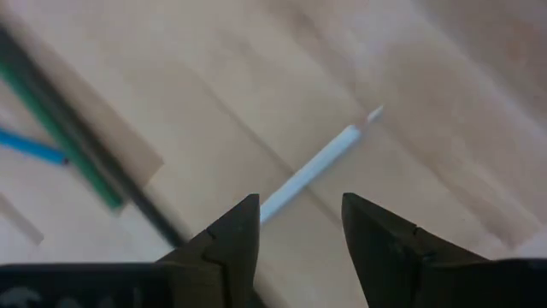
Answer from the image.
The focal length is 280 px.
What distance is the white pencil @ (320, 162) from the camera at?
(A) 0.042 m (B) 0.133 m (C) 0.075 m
B
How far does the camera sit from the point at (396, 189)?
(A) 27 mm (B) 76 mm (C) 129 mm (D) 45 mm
C
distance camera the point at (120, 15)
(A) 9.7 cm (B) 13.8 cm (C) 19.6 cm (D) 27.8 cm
B
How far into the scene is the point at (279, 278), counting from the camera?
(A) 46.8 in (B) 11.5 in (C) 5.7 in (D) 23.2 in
C
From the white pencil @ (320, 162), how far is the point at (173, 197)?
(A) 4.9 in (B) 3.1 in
B
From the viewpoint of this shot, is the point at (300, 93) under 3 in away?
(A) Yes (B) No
B
